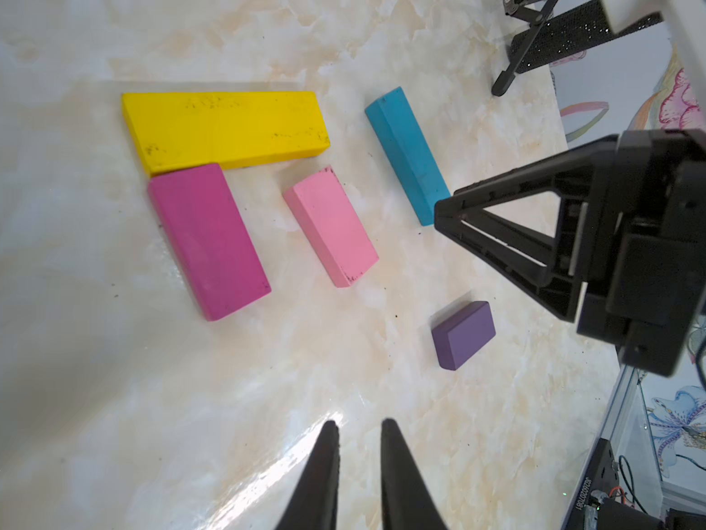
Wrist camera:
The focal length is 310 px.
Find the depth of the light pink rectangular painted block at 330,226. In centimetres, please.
16.7 centimetres.
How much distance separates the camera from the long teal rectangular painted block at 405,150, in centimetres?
20.9 centimetres.
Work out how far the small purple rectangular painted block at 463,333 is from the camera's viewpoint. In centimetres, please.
22.9 centimetres.
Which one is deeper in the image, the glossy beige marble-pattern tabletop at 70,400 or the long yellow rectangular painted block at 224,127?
The long yellow rectangular painted block.
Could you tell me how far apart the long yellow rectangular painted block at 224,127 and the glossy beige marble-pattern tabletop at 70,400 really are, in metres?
0.116 metres.
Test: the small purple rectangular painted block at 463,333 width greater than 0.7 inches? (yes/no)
Yes.
